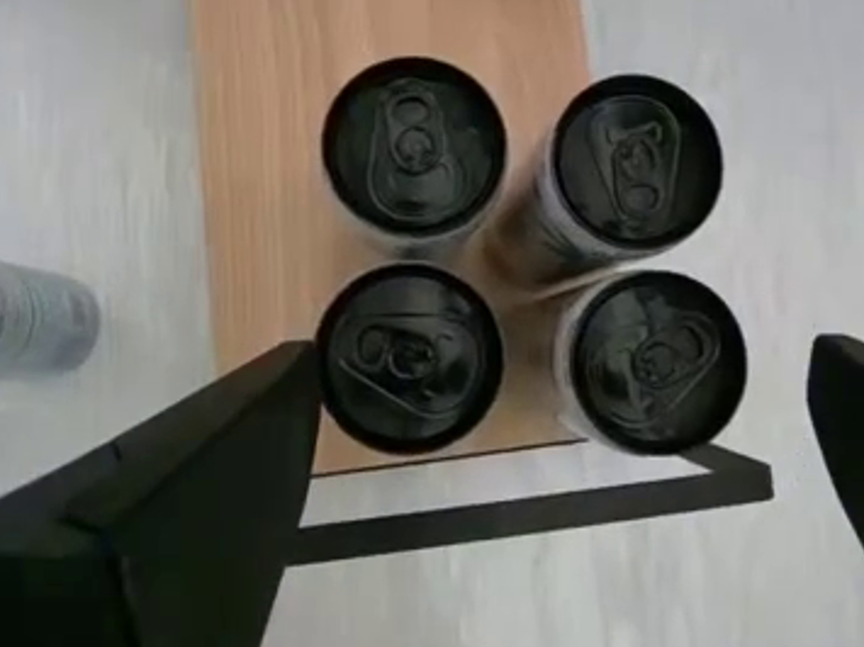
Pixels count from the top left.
**If the arm adds an item to the left end of the row formed by the black-topped can at pixel [407, 327] and the dark-topped can at pixel [619, 195], which one does it go next to, the black-topped can at pixel [407, 327] or the dark-topped can at pixel [619, 195]?**
the black-topped can

**Suppose the black-topped can at pixel [407, 327] was accidentally set down in the dark-topped can at pixel [619, 195]'s spot. To return it, should it go right or left in this view?**
left

